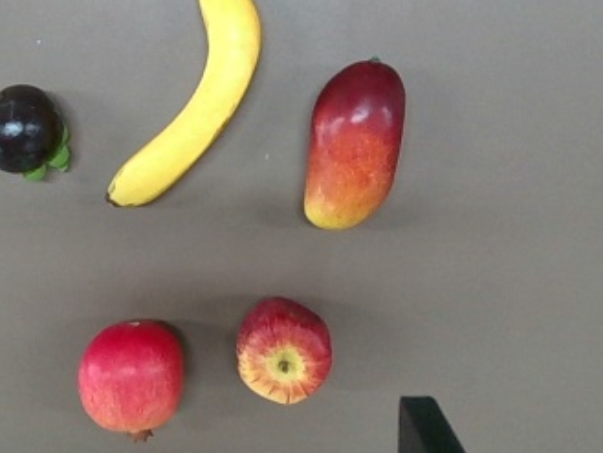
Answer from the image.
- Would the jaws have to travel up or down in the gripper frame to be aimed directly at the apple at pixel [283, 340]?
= down
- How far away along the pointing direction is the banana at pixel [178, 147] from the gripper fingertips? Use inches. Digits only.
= 13.3
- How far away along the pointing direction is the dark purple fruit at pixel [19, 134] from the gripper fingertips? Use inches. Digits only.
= 12.8
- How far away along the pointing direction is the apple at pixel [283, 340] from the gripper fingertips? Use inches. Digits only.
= 12.5
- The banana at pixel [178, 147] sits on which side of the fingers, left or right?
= left
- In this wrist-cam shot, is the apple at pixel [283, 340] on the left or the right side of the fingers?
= right
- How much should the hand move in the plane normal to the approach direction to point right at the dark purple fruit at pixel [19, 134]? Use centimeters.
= 14.0 to the left; 4.3 up
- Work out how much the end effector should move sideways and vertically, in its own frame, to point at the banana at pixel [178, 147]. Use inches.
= 1.3 to the left; 1.3 up
